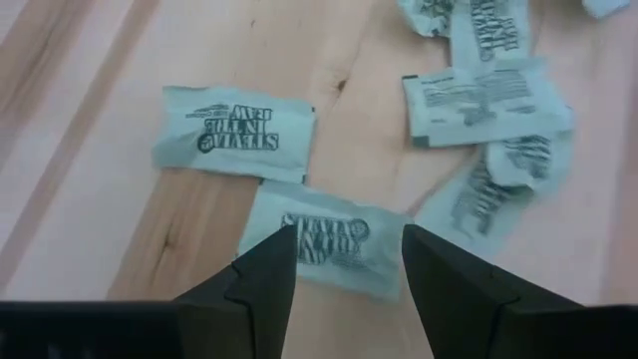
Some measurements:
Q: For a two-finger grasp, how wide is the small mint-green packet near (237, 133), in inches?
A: 1.3 inches.
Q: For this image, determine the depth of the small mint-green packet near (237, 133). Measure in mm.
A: 127 millimetres.
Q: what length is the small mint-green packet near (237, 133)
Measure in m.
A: 0.058 metres.
